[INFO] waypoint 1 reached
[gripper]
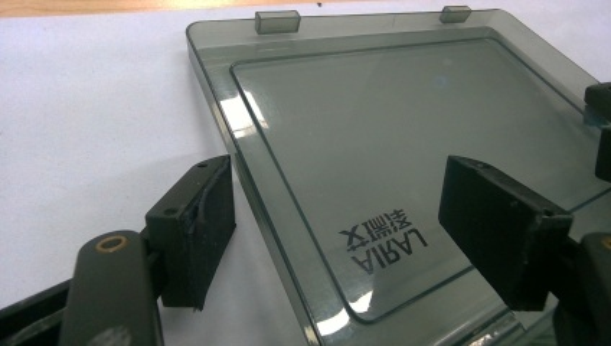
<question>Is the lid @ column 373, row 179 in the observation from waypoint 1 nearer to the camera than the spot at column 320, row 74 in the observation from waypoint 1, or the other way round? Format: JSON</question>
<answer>{"result": "lid @ column 373, row 179 in the observation from waypoint 1"}</answer>
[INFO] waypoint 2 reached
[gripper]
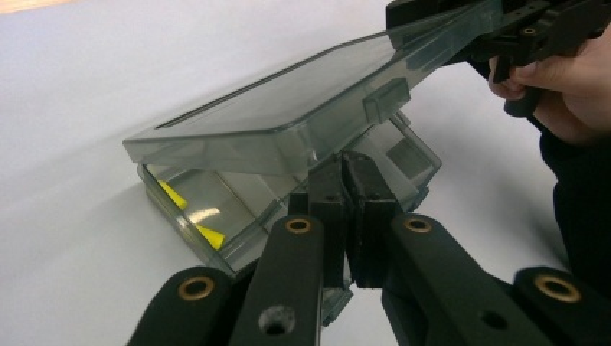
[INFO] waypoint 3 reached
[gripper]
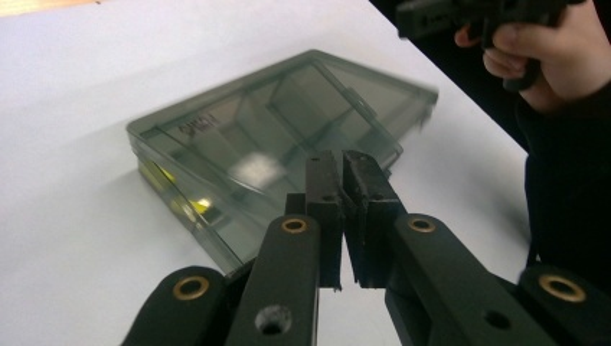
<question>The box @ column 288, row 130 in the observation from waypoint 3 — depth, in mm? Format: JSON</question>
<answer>{"result_mm": 303}</answer>
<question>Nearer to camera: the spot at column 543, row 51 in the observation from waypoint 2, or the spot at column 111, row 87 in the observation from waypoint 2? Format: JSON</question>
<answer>{"result": "spot at column 543, row 51 in the observation from waypoint 2"}</answer>
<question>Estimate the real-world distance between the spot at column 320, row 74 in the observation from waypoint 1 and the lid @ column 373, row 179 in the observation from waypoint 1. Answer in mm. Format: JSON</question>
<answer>{"result_mm": 56}</answer>
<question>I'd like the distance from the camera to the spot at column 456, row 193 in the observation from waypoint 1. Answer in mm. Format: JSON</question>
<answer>{"result_mm": 86}</answer>
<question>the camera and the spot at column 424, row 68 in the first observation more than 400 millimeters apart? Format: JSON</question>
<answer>{"result": false}</answer>
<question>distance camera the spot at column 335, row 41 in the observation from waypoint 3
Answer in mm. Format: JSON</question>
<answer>{"result_mm": 421}</answer>
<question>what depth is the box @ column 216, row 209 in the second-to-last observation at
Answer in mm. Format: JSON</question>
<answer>{"result_mm": 215}</answer>
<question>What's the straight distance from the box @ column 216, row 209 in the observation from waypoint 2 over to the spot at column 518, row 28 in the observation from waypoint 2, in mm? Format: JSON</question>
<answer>{"result_mm": 224}</answer>
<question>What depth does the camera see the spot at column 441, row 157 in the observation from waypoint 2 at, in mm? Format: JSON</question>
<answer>{"result_mm": 340}</answer>
